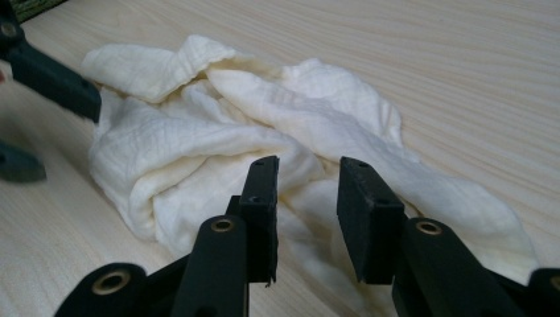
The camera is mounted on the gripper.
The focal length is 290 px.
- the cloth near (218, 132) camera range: 0.12 meters.
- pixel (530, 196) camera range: 0.15 meters.
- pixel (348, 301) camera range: 0.11 meters.
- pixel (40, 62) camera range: 0.13 meters.
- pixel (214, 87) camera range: 0.19 meters.
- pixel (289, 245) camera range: 0.13 meters.
